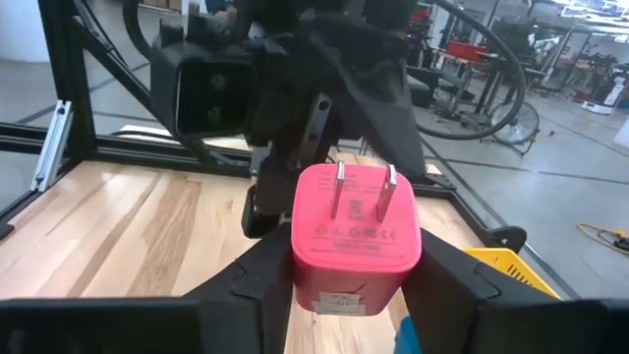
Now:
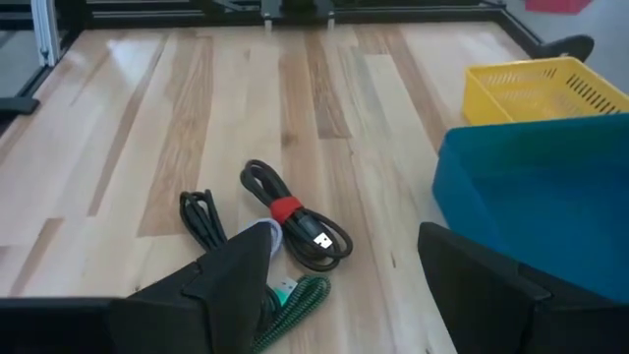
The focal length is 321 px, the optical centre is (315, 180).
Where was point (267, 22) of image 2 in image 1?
[253, 177]
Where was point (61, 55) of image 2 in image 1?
[54, 181]
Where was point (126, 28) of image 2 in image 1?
[124, 163]
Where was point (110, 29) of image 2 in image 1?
[109, 163]
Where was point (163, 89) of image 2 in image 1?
[143, 229]
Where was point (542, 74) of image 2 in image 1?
[486, 259]
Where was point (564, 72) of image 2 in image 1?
[504, 261]
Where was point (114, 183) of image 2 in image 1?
hidden
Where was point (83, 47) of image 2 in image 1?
[78, 176]
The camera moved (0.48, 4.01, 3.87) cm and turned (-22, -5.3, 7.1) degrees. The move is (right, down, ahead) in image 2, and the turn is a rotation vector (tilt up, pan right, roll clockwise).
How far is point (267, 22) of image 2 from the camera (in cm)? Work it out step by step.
Match in image 1: (253, 177)
Lens distortion: small
With the camera's turn undone = (253, 177) rotated by (22, 5.3, -7.1) degrees = (272, 55)
Disparity in y = 55 - 22 = 33 px
Pixels from centre = 55 - 180 = -125 px
Depth = (focal length * move down - pixels from centre * move ahead) / disparity = (321 * 4.01 - (-125) * 3.87) / 33 = (1287.21 - (-483.75)) / 33 = 1770.96 / 33 = 53.7 cm
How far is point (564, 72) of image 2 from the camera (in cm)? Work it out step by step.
Match in image 1: (504, 261)
Lens distortion: small
With the camera's turn undone = (504, 261) rotated by (22, 5.3, -7.1) degrees = (546, 110)
Disparity in y = 110 - 72 = 38 px
Pixels from centre = 110 - 180 = -70 px
Depth = (focal length * move down - pixels from centre * move ahead) / disparity = (321 * 4.01 - (-70) * 3.87) / 38 = (1287.21 - (-270.9)) / 38 = 1558.11 / 38 = 41.0 cm
